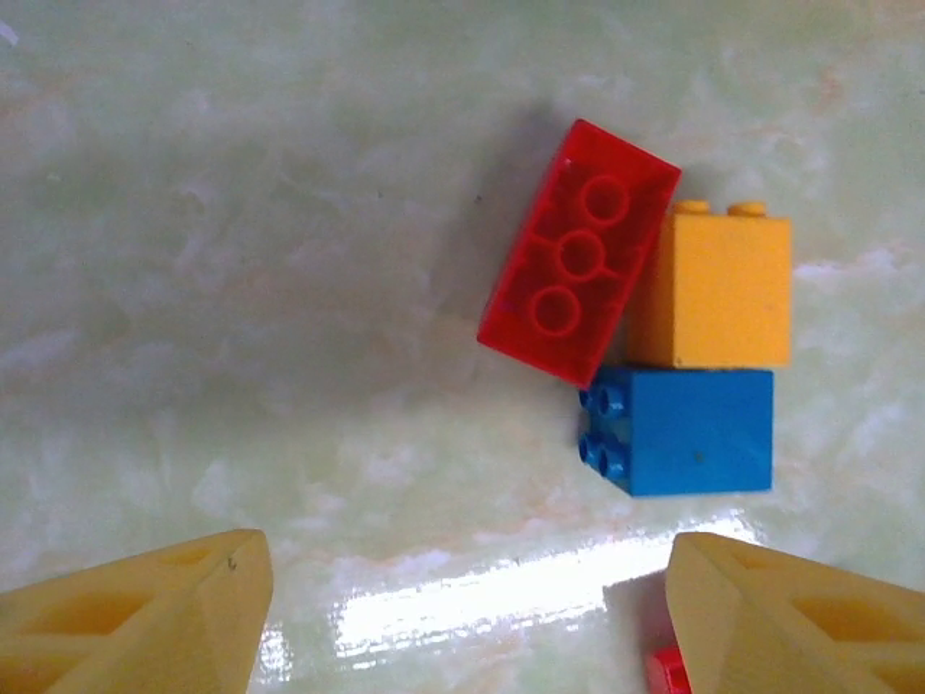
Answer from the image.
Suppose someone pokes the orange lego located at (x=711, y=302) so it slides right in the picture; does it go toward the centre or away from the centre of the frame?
away from the centre
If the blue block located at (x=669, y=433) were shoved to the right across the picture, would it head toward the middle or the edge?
the edge
